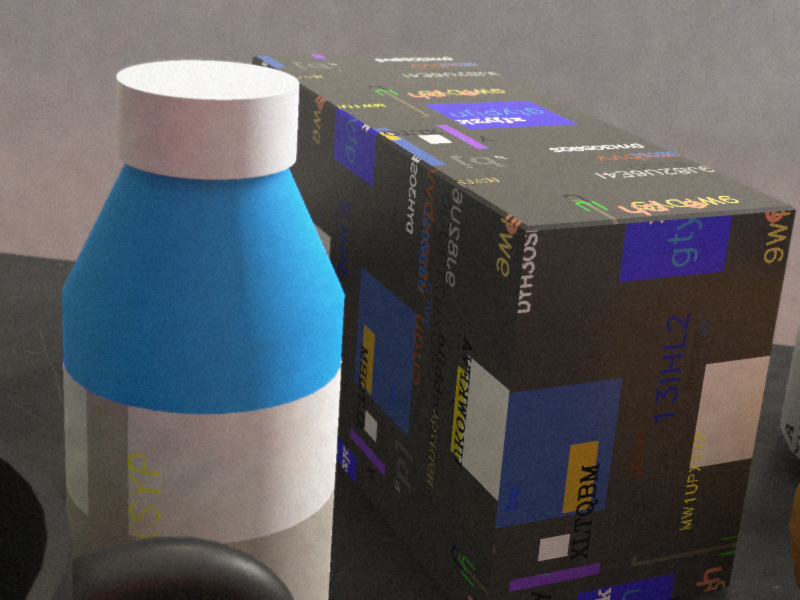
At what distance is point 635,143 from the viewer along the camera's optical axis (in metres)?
0.33

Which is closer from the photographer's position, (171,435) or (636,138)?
(171,435)

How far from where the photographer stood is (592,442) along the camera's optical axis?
0.28m

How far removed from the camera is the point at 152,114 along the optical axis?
21.4 cm

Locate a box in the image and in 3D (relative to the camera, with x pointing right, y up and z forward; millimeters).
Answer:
(537, 329), at (27, -6, 268)

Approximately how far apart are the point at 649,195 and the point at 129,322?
0.393 feet

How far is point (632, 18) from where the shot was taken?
23.43 inches

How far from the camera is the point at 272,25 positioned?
2.038 feet

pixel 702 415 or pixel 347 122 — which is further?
pixel 347 122

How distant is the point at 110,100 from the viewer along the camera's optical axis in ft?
2.12

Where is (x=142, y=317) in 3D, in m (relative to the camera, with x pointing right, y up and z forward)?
(-0.041, -0.003, 0.217)

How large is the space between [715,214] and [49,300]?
25.9cm

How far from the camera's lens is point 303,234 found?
22.9 centimetres

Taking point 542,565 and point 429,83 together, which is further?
point 429,83

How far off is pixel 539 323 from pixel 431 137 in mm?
70

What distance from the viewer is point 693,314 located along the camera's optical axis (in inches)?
11.15

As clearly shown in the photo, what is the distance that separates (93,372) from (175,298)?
2.1 cm

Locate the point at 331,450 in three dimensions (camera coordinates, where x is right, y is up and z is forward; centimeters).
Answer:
(-1.2, -2.7, 24.3)
